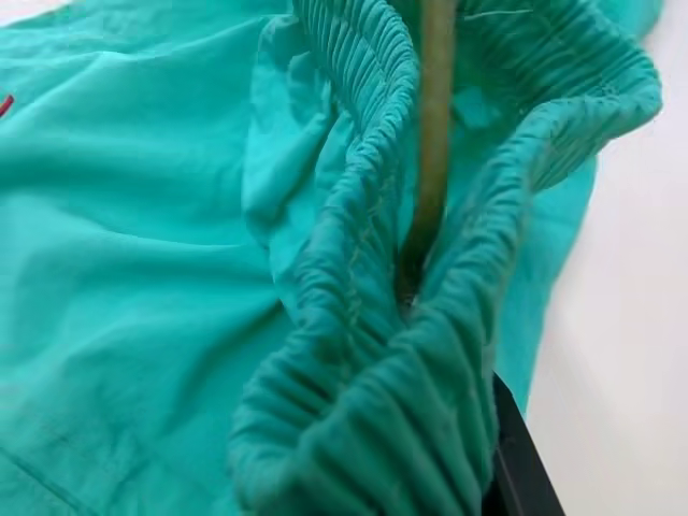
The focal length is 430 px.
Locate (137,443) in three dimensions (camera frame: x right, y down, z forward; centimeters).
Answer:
(-5.0, 4.6, 10.5)

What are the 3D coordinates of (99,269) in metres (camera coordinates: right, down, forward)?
(-0.068, 0.003, 0.120)

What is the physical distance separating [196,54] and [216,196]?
0.191 feet

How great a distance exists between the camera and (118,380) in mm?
108

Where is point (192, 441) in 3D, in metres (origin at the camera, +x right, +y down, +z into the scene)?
(-0.036, 0.046, 0.106)

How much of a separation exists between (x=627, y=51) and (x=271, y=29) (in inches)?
4.52

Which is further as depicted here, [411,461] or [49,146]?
[49,146]

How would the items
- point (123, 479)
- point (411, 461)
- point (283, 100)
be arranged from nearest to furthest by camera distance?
point (411, 461), point (123, 479), point (283, 100)

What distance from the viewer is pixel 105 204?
0.130m

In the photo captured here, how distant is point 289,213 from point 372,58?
0.049 metres

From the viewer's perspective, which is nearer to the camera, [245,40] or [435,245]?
[435,245]

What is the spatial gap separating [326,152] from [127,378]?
0.081m

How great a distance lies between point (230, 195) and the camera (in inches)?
5.22

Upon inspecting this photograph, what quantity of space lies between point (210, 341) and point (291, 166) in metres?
0.055

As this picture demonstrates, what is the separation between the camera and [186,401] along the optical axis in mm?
108

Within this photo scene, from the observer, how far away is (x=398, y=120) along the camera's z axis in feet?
0.242

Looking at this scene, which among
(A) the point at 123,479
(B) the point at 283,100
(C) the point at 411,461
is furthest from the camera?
(B) the point at 283,100

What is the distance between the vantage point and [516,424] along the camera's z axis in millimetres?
67

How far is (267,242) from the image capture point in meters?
0.122

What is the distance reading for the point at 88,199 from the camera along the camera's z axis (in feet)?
0.429

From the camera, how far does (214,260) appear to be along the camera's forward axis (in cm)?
12.3

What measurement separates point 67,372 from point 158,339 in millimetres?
24
